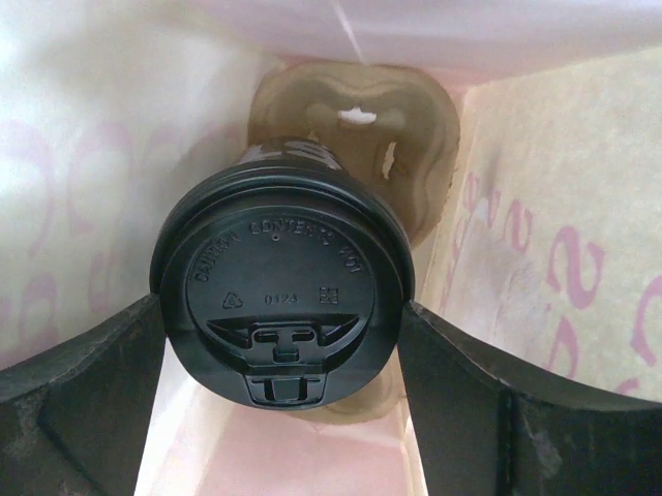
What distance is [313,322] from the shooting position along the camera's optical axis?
0.140 meters

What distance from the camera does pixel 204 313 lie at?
0.447 ft

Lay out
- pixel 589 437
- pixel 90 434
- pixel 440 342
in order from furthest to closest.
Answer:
pixel 440 342 > pixel 90 434 > pixel 589 437

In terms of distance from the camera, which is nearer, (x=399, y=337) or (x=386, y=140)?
(x=399, y=337)

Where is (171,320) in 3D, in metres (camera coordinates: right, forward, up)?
(-0.050, 0.136, -0.023)

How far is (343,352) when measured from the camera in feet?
0.472

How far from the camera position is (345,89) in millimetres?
200

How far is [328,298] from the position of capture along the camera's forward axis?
0.450ft

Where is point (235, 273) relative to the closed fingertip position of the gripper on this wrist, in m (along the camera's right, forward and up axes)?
(-0.012, -0.016, 0.012)

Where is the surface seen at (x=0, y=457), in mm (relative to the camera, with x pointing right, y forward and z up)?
(-46, 58, -29)

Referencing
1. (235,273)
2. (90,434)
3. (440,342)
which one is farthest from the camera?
(235,273)

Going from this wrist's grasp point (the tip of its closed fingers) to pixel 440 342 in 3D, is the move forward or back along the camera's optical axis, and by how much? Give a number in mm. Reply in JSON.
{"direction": "back", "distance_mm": 39}

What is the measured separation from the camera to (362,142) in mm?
210

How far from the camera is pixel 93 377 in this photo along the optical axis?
0.087 metres

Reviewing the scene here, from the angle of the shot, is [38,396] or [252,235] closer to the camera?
[38,396]

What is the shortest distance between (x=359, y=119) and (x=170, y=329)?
0.412 ft

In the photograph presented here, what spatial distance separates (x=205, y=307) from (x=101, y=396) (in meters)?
0.048

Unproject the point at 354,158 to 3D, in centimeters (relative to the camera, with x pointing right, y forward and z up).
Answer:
(1.0, 21.3, 4.2)

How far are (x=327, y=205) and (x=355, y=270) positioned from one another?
0.021 m

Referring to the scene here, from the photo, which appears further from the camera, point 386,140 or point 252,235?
point 386,140

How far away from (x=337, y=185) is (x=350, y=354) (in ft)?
0.178

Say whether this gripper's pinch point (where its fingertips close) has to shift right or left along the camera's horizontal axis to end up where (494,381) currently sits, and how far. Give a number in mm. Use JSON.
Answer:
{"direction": "right", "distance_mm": 46}

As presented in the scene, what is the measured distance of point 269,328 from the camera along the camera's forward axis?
139 mm

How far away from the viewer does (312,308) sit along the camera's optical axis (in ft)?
0.454

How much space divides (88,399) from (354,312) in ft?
0.257

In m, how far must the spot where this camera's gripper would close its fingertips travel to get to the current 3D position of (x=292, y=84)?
0.106
